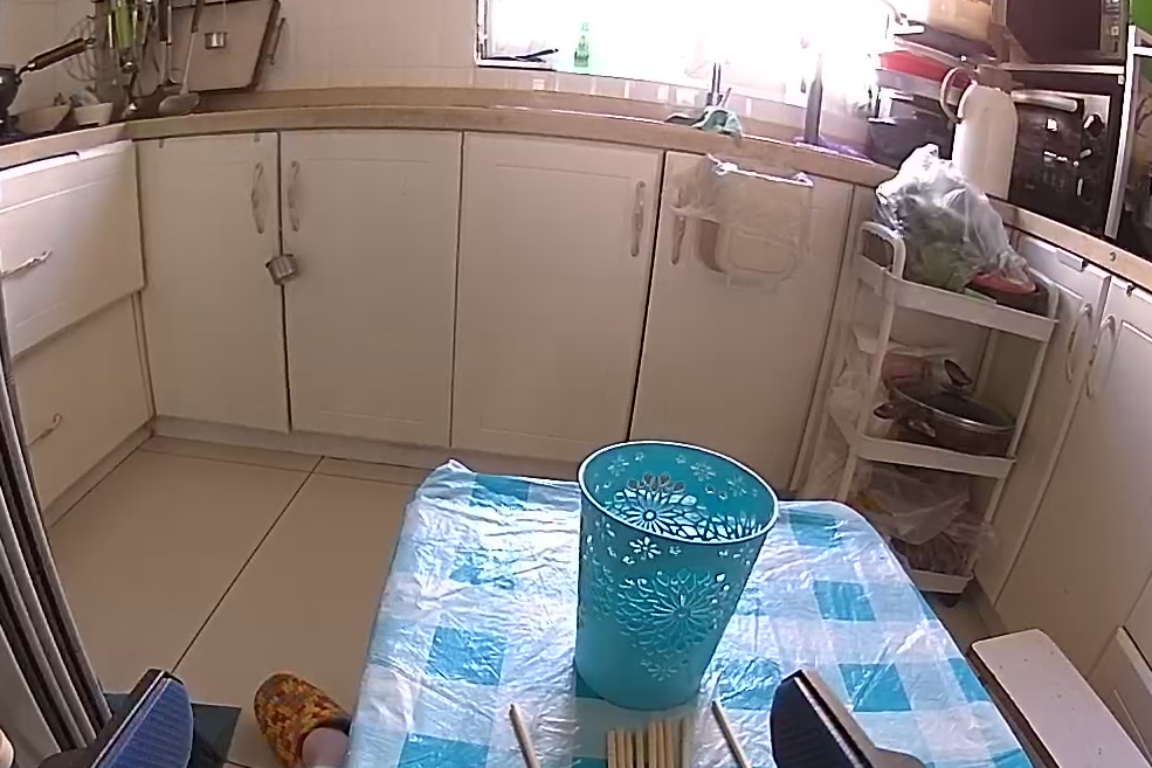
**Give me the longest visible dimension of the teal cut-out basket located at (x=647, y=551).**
Looks like 18.8 cm.

